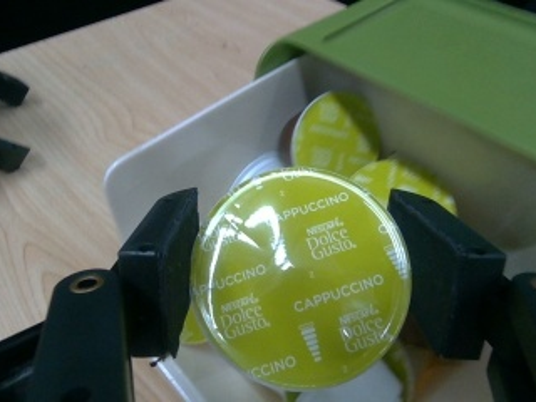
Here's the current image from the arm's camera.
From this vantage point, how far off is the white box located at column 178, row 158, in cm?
15.5

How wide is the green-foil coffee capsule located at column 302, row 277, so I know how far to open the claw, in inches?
1.8

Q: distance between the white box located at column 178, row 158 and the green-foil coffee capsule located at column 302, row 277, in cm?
9.8

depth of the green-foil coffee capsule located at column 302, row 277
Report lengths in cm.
7.3

